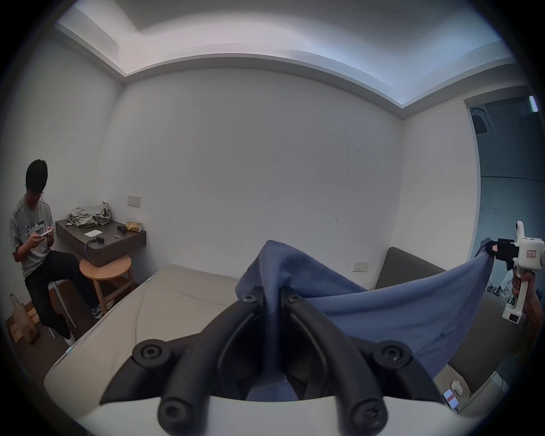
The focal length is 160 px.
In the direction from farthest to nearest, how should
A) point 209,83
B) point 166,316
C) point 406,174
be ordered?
point 406,174, point 209,83, point 166,316

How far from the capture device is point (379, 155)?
46.48 inches

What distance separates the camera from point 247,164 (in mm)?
1145

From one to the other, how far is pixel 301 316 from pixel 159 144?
1566 mm

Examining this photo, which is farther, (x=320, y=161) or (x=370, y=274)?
(x=370, y=274)

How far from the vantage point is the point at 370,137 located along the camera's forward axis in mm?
1154

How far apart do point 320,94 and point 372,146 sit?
64.2 cm

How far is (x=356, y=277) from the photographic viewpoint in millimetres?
1314

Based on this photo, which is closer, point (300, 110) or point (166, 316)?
point (166, 316)

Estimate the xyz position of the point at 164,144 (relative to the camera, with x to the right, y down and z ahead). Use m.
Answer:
(-0.920, -0.635, 1.075)

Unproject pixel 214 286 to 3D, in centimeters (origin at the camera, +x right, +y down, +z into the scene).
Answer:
(-42.7, 49.8, 107.2)

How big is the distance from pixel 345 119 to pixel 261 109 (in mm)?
715

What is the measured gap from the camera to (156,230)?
45.99 inches

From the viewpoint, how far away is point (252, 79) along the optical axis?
40.83 inches

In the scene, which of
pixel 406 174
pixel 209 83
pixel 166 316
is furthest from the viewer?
pixel 406 174

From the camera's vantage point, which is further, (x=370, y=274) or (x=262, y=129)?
(x=370, y=274)

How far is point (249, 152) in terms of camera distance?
113.3cm

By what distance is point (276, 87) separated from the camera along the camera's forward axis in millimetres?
1060

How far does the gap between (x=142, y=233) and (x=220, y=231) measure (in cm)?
74.8

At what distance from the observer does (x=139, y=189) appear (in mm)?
1109

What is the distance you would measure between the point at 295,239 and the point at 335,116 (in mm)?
1090

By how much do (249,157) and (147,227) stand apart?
1087 mm

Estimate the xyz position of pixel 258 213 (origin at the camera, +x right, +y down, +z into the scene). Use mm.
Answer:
(-105, -41, 1196)
